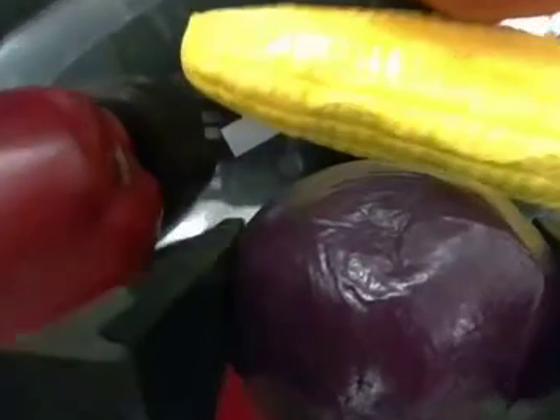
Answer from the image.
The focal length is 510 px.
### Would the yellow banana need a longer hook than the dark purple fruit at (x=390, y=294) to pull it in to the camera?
yes

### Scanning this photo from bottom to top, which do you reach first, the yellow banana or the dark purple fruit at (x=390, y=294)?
the dark purple fruit

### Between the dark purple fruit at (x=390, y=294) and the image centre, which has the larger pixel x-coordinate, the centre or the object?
the object

